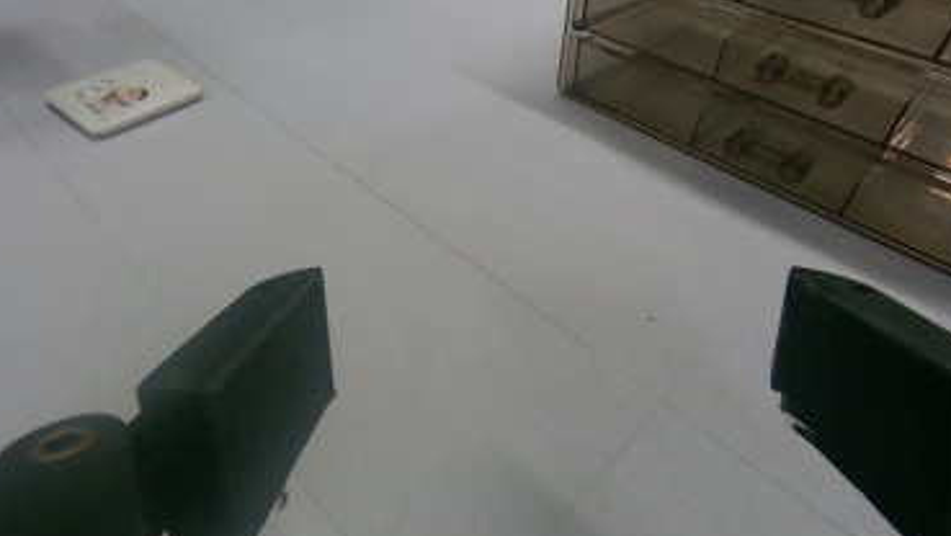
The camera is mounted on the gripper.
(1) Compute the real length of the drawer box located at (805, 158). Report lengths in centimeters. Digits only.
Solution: 6.8
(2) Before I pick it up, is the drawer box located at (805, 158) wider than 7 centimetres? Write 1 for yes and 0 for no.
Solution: 0
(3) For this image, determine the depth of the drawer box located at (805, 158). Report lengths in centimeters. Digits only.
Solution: 23.1
